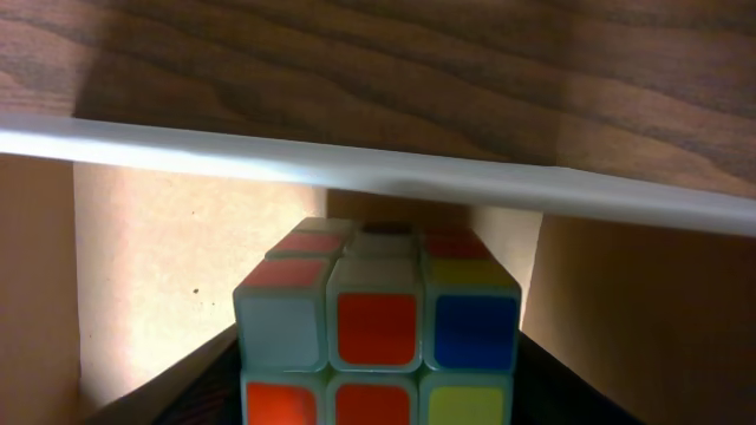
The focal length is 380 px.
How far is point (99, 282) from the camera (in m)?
0.155
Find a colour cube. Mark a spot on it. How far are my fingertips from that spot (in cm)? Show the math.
Where the fingertips would meet: pixel (373, 351), depth ≈ 9.5 cm
Colour cube: pixel (373, 291), depth ≈ 7.2 cm
Forward = object depth - fingertip depth = 7.2 - 9.5 = -2.3 cm
Right of the fingertips ≈ 0.0 cm
Down from the fingertips ≈ -2.0 cm
Straight-line distance = √(forward² + right² + down²) = √((-2.3)² + 0.0² + (-2.0)²) = 3.0 cm
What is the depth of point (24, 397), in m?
0.131
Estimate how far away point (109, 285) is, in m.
0.155
